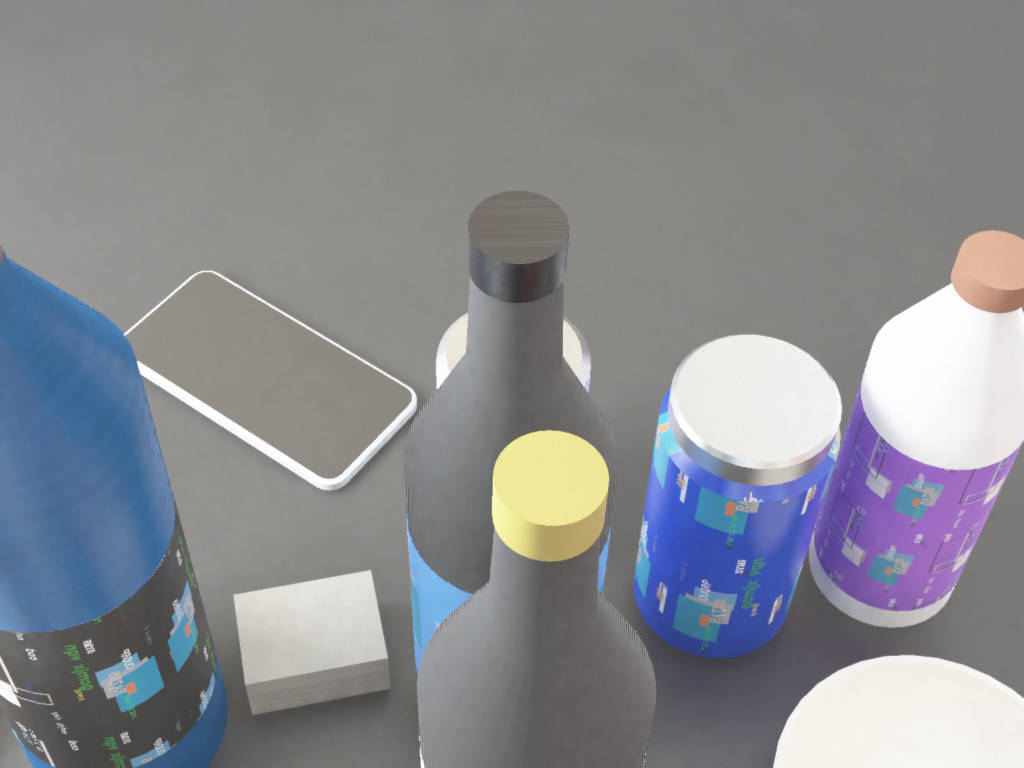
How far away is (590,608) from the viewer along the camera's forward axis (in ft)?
1.429

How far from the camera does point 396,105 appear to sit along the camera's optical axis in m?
0.934

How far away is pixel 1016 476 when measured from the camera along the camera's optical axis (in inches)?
30.40

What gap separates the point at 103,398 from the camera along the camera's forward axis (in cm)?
48.5

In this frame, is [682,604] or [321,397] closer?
[682,604]

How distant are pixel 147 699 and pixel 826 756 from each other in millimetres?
287

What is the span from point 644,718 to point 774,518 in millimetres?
155

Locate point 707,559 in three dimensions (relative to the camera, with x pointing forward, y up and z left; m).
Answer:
(0.638, -0.073, -0.081)

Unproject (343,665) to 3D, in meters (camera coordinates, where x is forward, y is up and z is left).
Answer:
(0.668, -0.122, 0.073)

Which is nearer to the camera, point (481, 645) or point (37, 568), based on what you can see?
point (481, 645)

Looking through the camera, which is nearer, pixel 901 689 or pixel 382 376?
pixel 901 689

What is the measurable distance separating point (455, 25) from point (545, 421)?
539 millimetres

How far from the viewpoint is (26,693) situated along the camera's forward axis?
0.571 metres

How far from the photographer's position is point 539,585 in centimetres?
41.4

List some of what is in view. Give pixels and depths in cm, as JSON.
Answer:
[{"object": "jar", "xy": [734, 493], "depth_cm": 60.0}, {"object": "phone", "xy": [270, 379], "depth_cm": 79.1}]

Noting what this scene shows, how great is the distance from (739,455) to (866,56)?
0.468 meters

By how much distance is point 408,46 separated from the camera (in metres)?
0.969

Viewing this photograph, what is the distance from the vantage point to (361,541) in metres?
0.741
